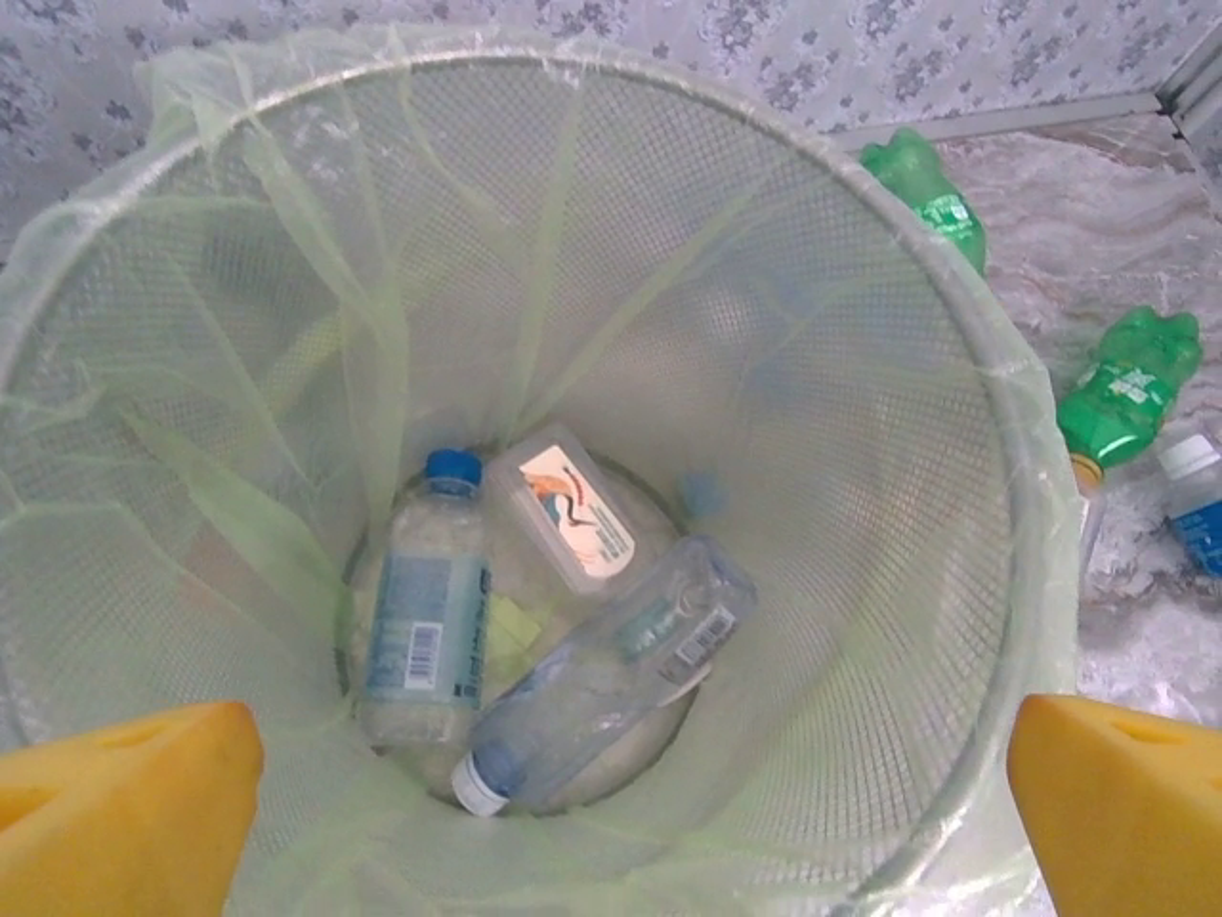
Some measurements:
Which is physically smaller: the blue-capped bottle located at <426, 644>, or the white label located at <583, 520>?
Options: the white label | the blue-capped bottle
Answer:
the white label
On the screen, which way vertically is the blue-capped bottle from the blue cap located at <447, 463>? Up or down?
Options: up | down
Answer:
down
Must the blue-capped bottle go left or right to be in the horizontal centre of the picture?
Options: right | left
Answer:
right
